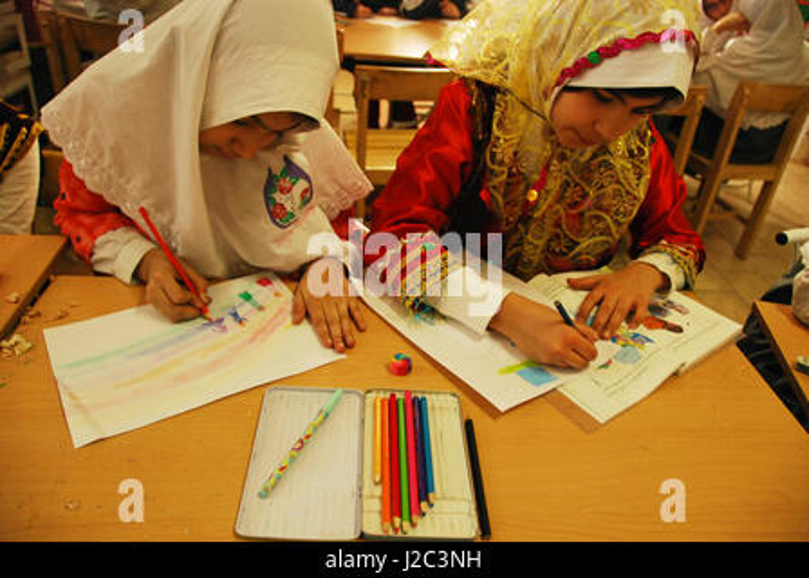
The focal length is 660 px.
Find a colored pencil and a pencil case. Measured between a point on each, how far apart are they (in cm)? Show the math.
Colored pencil: at (394, 463), depth ≈ 58.1 cm
Pencil case: at (347, 470), depth ≈ 58.1 cm
Offset in the image plane ≈ 4.2 cm
Depth offset = 58.1 − 58.1 = 0.0 cm
Total distance = √(offset in the image plane² + depth offset²) = √(4.2² + 0.0²) = 4.2 cm
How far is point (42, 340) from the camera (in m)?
0.683
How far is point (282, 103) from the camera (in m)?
0.653
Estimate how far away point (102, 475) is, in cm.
55.6
